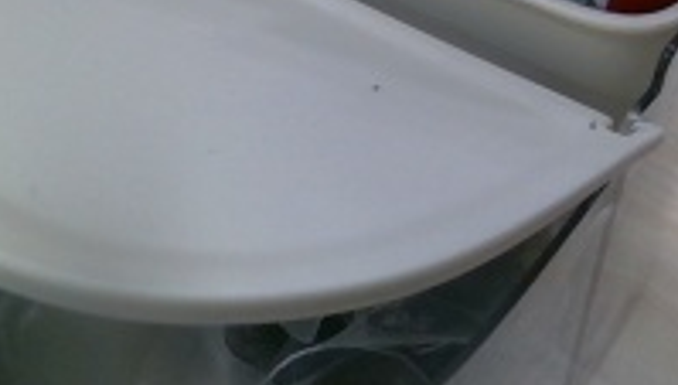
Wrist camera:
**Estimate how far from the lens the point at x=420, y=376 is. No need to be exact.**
Around 120 mm

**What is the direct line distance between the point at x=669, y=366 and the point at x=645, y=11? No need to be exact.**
Around 135 mm

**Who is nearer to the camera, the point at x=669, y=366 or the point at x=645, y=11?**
The point at x=645, y=11

